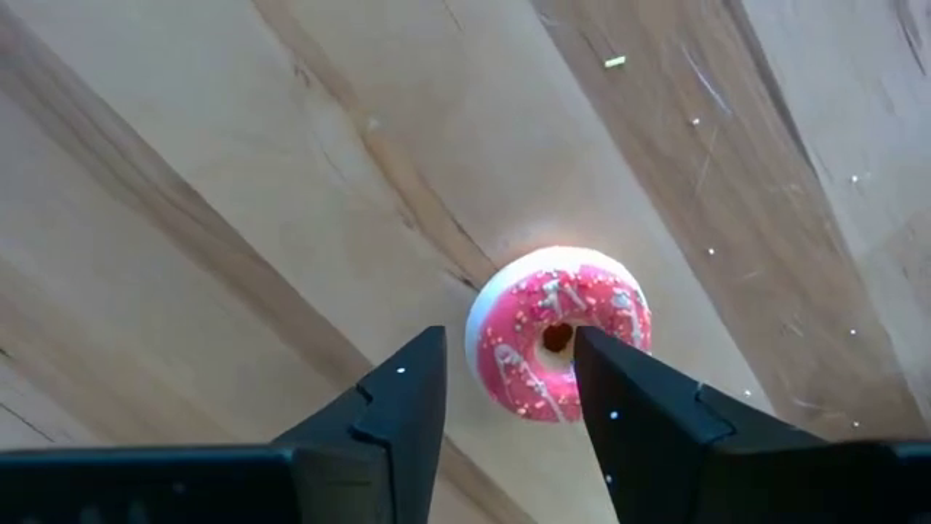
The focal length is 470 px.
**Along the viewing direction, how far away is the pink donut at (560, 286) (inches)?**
4 inches

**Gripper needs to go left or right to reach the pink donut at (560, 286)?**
Right

